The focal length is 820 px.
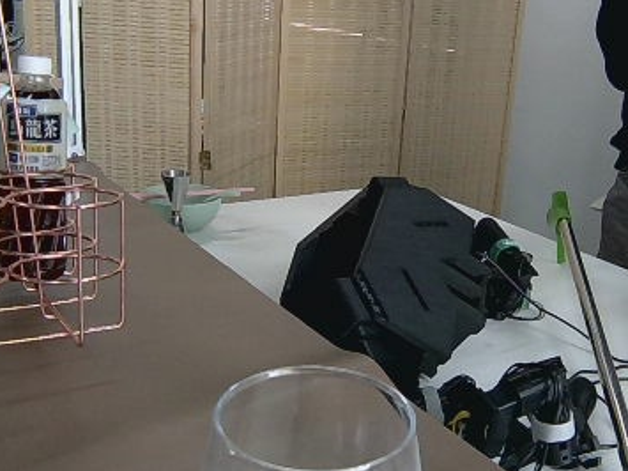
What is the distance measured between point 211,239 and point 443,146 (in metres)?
1.31

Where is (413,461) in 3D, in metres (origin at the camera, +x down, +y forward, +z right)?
(0.067, 0.244, 0.030)

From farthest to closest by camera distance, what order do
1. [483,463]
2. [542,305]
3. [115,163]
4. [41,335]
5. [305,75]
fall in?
1. [305,75]
2. [115,163]
3. [542,305]
4. [41,335]
5. [483,463]

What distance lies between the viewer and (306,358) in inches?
28.55

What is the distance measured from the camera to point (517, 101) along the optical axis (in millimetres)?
2578

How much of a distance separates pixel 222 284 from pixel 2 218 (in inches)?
9.32

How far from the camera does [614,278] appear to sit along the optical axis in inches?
49.14

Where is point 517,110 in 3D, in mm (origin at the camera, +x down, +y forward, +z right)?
(-400, 2584, 652)

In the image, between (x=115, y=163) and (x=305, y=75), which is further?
(x=305, y=75)

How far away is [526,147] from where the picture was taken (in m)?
2.58

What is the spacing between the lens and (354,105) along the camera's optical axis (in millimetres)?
2310

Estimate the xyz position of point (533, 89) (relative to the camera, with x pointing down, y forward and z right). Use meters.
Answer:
(-0.458, 2.526, 0.688)

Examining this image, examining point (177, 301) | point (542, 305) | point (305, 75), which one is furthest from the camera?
point (305, 75)

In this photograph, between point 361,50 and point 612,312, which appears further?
point 361,50

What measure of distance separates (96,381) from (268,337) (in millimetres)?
161

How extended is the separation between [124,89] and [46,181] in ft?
3.83

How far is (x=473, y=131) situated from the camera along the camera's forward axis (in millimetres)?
2519

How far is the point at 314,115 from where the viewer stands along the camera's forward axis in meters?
2.26

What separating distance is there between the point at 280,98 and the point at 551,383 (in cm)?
162.5

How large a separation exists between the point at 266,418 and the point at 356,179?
2122 mm

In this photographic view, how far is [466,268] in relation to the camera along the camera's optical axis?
2.969ft

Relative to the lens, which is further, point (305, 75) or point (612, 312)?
point (305, 75)

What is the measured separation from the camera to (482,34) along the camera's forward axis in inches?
95.61
